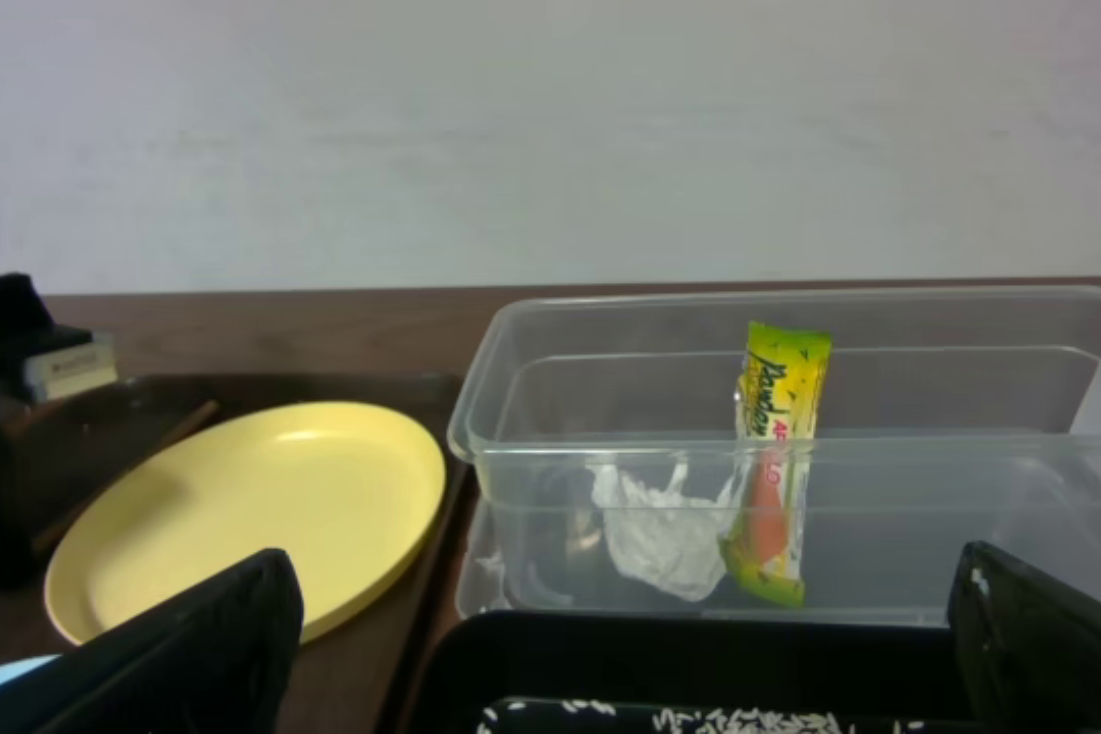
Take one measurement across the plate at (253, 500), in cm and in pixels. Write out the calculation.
Real size: about 18.5 cm
Edges: (74, 522), (435, 522)
Apparent size = 435 - 74 = 361 px
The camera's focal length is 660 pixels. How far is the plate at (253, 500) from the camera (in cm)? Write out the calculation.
Distance from the camera = focal length * real size / apparent size = 660 * 18.5 / 361 = 33.8 cm
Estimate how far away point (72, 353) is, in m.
0.316
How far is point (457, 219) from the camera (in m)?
0.599
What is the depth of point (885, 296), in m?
0.336
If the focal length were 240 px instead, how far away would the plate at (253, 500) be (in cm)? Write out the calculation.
Distance from the camera = focal length * real size / apparent size = 240 * 18.5 / 361 = 12.3 cm
